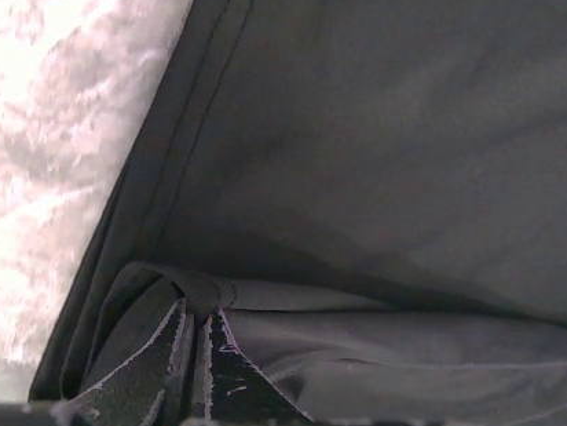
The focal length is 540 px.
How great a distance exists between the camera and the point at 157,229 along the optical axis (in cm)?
17.6

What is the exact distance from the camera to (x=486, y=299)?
275 mm

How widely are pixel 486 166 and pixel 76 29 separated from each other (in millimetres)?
162

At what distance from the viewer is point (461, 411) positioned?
0.311 meters

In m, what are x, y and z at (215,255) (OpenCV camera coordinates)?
(-0.025, 0.015, 0.193)

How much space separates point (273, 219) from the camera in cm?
19.5

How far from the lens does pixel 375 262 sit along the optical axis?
0.229 m

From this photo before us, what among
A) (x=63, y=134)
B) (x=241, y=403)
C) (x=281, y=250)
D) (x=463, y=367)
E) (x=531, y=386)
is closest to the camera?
(x=241, y=403)

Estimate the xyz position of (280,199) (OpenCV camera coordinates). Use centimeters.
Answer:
(-0.2, -0.5, 19.1)

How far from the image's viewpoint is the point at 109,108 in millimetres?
147

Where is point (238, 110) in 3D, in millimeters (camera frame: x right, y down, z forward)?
(-14, -31, 167)

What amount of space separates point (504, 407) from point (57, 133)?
296 mm

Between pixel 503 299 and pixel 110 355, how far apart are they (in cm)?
19.5

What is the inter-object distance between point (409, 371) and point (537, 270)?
8.0 centimetres

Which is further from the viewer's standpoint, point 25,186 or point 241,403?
point 25,186

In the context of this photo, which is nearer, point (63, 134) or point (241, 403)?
point (241, 403)

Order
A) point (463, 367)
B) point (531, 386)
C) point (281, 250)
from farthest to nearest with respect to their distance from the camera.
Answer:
point (531, 386) → point (463, 367) → point (281, 250)

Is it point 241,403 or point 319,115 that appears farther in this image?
point 319,115

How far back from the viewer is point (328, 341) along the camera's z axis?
0.739 feet

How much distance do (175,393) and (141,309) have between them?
105 millimetres

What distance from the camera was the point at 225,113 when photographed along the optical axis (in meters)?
0.165

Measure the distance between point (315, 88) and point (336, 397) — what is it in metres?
0.160

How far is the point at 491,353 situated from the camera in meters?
0.278
